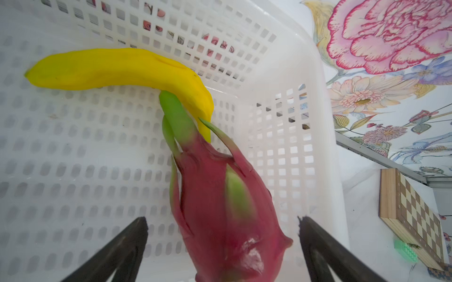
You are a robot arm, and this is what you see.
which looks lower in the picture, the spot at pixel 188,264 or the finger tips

The spot at pixel 188,264 is lower in the picture.

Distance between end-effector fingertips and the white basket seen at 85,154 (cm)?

The fingertips are 13.4 cm from the white basket seen at 85,154.

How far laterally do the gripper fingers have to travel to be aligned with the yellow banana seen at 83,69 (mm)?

Maybe 113 mm to the left.

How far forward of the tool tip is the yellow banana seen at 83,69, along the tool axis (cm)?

7.4 cm ahead.

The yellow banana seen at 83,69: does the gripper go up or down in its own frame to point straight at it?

In the gripper's frame, the vertical direction toward the yellow banana seen at 83,69 is up.

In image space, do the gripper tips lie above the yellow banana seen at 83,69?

No.

